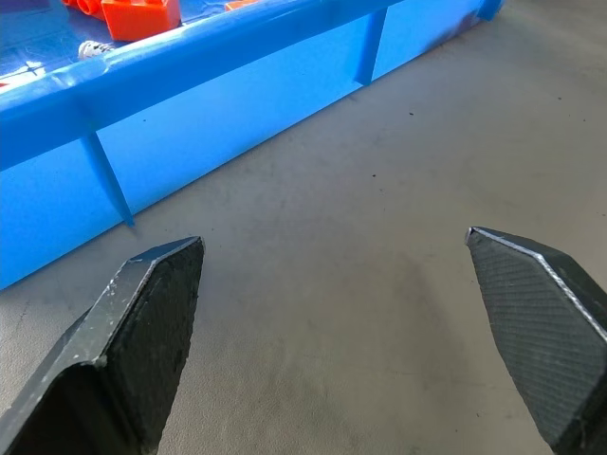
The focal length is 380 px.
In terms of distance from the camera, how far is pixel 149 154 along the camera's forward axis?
0.124m

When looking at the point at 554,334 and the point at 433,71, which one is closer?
the point at 554,334

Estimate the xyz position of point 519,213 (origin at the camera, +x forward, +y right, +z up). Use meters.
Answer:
(0.149, 0.086, 0.007)

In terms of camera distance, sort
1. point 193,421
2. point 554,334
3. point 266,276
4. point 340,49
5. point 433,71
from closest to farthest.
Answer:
point 554,334 → point 193,421 → point 266,276 → point 340,49 → point 433,71

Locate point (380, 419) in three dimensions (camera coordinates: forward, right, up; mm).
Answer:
(103, 21, -52)

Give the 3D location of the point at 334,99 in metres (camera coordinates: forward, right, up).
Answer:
(0.183, 0.014, 0.064)

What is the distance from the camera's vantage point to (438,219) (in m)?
0.145

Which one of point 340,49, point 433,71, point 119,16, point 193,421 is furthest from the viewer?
point 433,71

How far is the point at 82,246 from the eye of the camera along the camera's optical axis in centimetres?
13.0

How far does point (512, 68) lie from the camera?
0.221 metres

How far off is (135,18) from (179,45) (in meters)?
0.111

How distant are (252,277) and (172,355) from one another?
51 millimetres

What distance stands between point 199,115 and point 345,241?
2.65 inches

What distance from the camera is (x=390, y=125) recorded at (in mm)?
180

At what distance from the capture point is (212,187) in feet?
0.488

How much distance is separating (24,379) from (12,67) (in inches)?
6.04

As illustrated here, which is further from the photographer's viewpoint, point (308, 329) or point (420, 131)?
point (420, 131)

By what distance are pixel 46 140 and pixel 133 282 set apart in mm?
51

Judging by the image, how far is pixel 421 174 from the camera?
0.525 feet

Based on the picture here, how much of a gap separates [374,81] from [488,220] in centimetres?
10.2

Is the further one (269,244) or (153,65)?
(269,244)

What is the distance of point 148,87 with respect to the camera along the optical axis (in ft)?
0.335

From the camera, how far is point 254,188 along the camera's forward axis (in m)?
0.150
